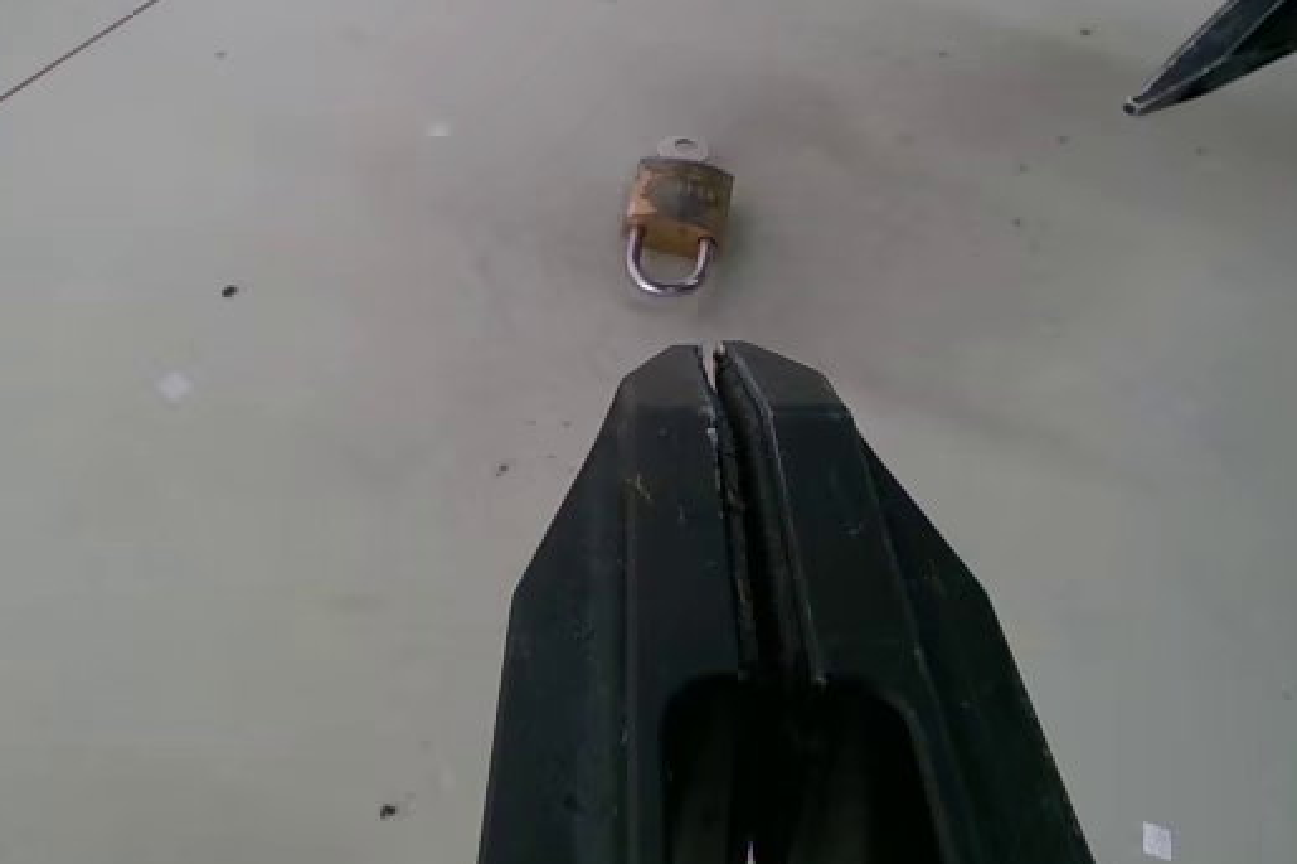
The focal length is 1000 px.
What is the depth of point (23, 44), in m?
0.269
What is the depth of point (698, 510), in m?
0.069
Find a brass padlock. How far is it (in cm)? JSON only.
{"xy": [676, 215], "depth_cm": 23.0}
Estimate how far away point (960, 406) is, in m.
0.211
